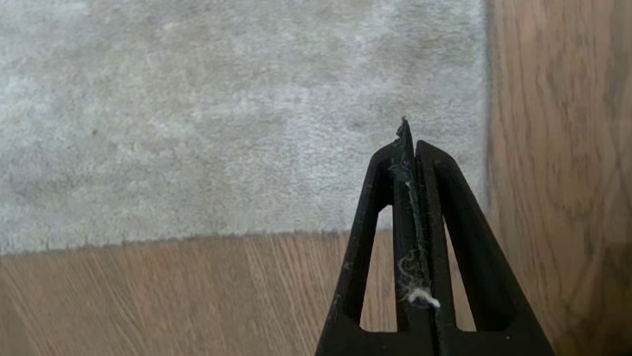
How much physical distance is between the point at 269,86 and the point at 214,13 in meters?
0.069

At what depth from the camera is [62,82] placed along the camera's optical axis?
48.1 centimetres

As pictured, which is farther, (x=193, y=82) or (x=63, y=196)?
(x=63, y=196)

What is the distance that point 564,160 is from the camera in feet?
1.519

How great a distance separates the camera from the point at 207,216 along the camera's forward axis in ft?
1.671

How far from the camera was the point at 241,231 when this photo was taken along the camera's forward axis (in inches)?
19.95

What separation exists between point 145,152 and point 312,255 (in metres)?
0.173

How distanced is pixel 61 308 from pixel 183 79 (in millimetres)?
288

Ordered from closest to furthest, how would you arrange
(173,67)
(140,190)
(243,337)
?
(173,67), (140,190), (243,337)

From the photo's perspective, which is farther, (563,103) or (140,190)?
(140,190)

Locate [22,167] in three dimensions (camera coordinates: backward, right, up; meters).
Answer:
(-0.519, -0.258, 0.009)

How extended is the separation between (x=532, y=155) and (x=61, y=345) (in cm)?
51.1

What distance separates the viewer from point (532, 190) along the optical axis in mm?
477

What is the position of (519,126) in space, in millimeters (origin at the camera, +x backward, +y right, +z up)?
(-458, 171, 44)

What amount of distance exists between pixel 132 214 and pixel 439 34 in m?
0.311

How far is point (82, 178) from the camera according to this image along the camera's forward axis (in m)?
0.514

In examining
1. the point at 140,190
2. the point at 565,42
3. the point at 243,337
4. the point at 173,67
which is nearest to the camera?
the point at 565,42

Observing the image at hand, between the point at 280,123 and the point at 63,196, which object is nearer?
the point at 280,123

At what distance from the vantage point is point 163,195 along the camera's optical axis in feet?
1.668

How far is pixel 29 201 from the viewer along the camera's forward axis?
532 millimetres

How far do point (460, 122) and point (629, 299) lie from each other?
0.250 meters

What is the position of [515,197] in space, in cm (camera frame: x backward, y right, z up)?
(-48.2, 17.7, -1.6)

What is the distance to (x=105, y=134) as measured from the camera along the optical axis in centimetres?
49.4
